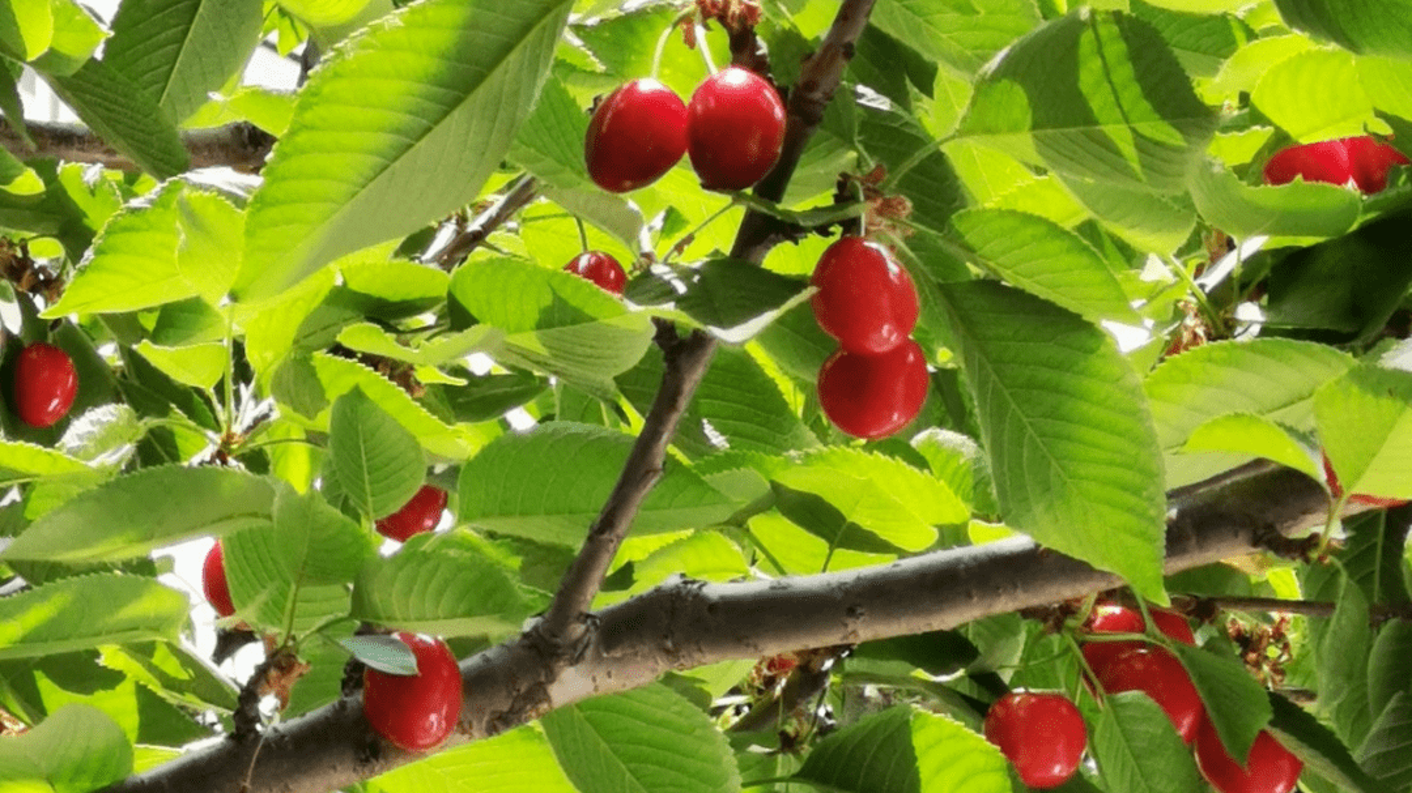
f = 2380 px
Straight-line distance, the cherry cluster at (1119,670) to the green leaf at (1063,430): 14.5 cm.
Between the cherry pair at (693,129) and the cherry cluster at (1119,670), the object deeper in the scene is the cherry cluster.
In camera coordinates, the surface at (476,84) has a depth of 39.3 cm.
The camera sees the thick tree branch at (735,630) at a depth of 50.9 cm.
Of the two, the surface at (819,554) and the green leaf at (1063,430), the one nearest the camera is the green leaf at (1063,430).
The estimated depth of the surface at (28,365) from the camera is 74.4 cm.
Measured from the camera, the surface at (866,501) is 55.2 cm away.
